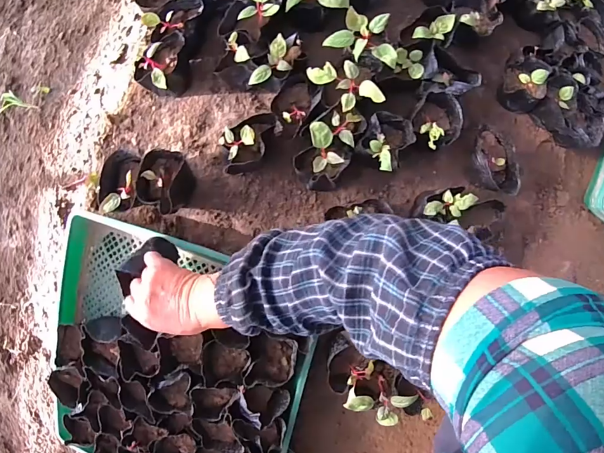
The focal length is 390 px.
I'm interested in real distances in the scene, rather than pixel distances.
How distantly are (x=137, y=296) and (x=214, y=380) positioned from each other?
0.161m

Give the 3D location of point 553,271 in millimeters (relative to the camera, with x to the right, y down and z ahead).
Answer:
(430, 71, 572)

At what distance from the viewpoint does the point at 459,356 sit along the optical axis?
0.597 ft

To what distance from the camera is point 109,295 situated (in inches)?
23.36

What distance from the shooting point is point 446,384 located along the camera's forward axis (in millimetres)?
184

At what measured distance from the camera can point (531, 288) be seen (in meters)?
0.181

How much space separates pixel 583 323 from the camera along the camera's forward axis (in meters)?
0.145

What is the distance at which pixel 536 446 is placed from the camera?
0.372 ft

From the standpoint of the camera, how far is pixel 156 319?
17.29 inches

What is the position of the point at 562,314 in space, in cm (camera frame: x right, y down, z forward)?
(12.5, 4.1, 15.5)

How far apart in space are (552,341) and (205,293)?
35.8 centimetres

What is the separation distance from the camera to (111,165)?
20.90 inches

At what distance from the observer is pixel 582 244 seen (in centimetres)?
57.6

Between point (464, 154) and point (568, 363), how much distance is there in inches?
19.54

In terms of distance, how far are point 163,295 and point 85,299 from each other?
0.893 feet

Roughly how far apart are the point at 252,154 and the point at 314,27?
0.693 ft

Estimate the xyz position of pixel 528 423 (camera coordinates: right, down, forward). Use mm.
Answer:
(88, 79, 122)
